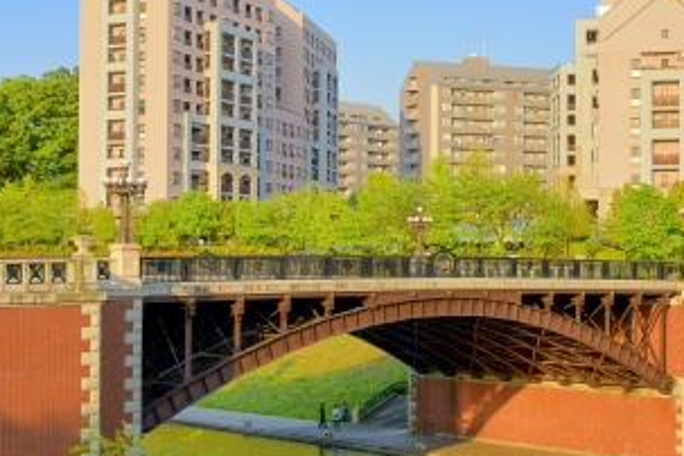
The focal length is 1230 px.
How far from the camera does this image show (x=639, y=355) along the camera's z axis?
169 ft

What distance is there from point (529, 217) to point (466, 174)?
201 inches

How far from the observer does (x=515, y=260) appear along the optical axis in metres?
45.9

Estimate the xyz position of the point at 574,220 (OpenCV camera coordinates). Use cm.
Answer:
(1434, -51, 7755)

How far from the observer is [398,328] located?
52557mm

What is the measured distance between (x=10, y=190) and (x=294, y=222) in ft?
57.0

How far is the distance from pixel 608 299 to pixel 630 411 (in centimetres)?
611

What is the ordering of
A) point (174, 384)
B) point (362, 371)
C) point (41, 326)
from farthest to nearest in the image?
point (362, 371)
point (174, 384)
point (41, 326)

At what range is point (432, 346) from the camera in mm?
55245

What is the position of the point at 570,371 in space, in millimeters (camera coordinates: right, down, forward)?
(9700, 6107, 53786)

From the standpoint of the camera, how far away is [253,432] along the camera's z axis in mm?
58453

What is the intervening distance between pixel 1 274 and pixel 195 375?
776 cm

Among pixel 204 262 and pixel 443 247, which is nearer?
pixel 204 262

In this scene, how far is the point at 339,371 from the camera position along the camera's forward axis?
2671 inches

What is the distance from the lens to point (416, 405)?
5936 centimetres

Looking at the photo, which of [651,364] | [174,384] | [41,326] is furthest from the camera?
[651,364]

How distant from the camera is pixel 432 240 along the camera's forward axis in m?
72.1

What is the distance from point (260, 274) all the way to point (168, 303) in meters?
3.73

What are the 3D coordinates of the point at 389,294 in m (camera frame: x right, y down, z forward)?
(1.50, 2.14, 39.97)

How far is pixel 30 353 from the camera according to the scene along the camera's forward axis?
2802 centimetres

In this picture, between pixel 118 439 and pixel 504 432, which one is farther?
pixel 504 432

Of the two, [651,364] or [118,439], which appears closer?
[118,439]

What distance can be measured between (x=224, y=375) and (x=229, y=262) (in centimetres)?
316
